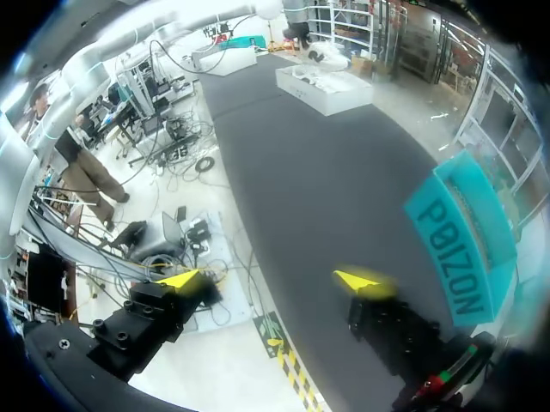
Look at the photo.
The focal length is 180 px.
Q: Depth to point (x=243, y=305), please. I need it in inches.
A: The camera is 36.5 inches from point (x=243, y=305).
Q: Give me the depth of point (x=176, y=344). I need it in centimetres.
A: Roughly 86.5 centimetres.
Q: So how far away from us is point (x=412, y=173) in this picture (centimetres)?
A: Around 43.8 centimetres.
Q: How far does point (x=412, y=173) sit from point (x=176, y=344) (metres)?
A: 1.589 metres
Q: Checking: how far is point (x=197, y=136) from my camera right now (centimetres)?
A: I'd estimate 184.7 centimetres.
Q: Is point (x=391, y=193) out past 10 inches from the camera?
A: yes
